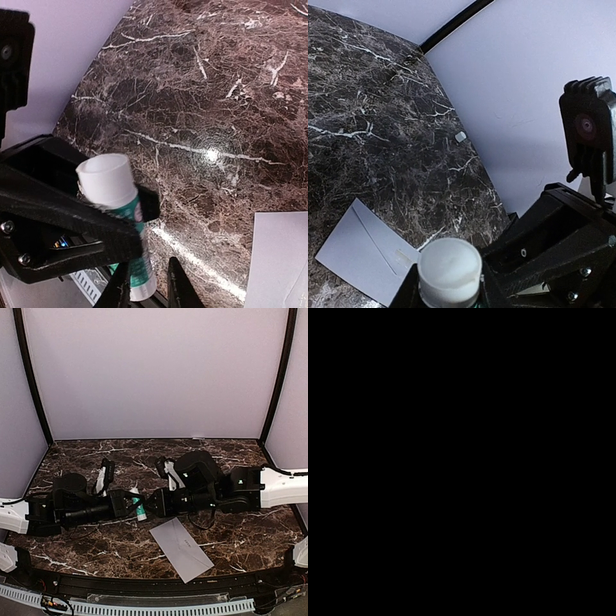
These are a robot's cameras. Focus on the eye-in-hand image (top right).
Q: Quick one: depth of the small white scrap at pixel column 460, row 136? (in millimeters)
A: about 645 millimeters
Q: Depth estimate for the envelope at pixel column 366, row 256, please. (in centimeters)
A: about 25.0 centimeters
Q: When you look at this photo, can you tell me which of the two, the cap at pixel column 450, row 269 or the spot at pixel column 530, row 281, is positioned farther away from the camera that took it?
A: the spot at pixel column 530, row 281
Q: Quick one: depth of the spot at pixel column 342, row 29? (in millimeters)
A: about 423 millimeters
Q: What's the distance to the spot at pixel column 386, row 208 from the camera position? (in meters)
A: about 0.322 meters
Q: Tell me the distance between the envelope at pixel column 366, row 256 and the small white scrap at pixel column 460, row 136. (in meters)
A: about 0.453 meters
